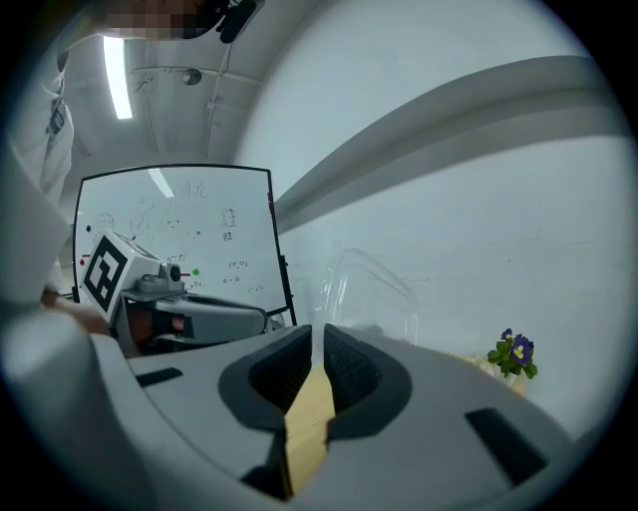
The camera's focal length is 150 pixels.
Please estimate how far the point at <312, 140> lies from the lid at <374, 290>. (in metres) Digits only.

0.682

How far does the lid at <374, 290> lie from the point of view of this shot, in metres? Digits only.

0.588

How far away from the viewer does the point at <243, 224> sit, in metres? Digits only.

0.756

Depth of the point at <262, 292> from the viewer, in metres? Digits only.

0.781

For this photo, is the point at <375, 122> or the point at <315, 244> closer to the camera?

point at <375, 122>

